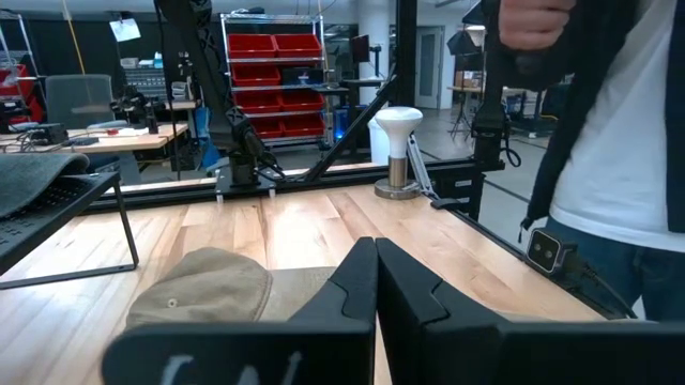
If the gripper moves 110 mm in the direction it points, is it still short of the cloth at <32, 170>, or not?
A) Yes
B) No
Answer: A
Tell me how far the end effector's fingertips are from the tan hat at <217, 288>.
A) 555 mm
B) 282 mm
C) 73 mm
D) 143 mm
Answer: B
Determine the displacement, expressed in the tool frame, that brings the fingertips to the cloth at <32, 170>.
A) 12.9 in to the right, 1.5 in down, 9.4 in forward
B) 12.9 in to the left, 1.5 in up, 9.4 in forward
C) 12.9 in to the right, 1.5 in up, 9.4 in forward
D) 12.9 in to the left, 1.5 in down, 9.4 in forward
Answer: D
